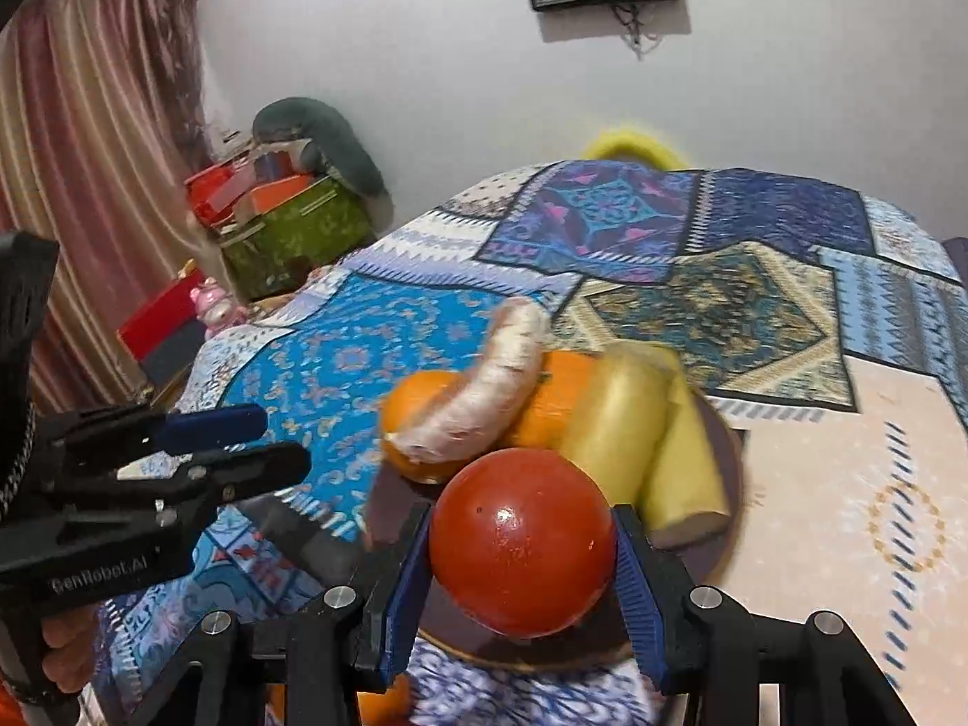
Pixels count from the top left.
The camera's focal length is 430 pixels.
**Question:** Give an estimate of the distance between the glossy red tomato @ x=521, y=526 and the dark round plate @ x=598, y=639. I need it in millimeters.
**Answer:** 91mm

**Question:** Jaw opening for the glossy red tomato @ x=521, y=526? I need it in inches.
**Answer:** 1.8in

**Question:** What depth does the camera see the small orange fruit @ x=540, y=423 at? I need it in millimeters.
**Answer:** 191mm

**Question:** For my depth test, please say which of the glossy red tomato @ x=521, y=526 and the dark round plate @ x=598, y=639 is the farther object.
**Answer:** The dark round plate

